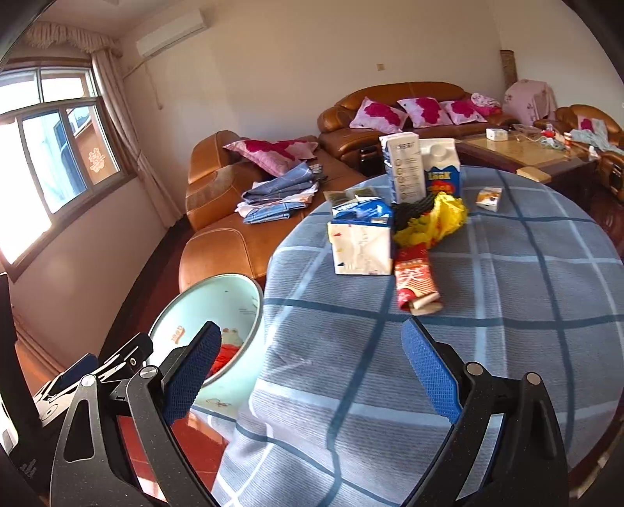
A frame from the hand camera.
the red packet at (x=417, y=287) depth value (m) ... 0.22
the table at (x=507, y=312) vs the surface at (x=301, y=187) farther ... surface at (x=301, y=187)
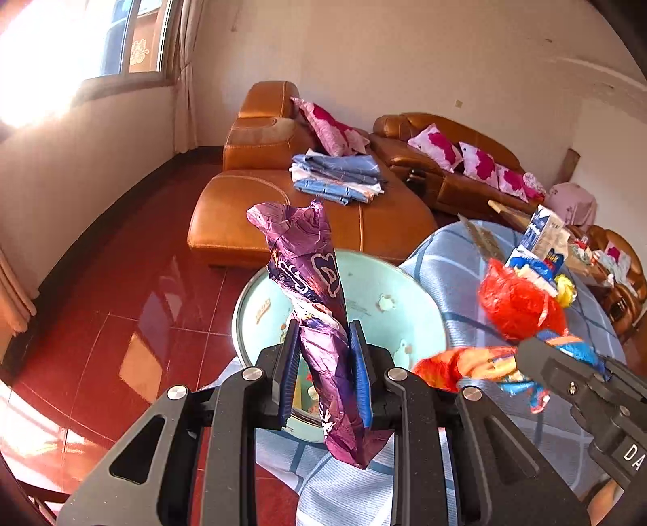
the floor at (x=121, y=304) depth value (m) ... 0.81
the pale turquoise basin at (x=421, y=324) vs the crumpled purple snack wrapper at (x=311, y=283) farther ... pale turquoise basin
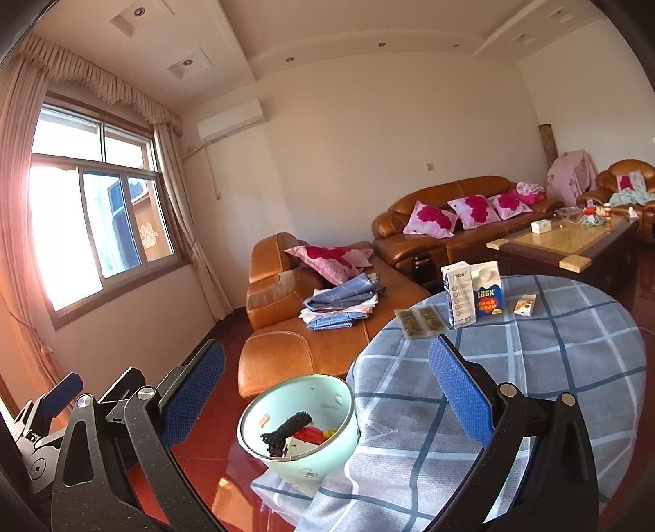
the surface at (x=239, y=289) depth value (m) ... 2.89
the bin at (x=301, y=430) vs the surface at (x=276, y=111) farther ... surface at (x=276, y=111)
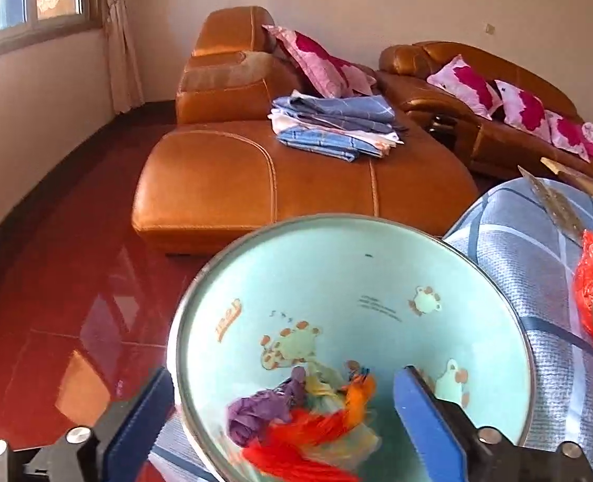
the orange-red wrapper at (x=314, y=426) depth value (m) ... 0.23
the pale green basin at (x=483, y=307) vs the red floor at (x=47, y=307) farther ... red floor
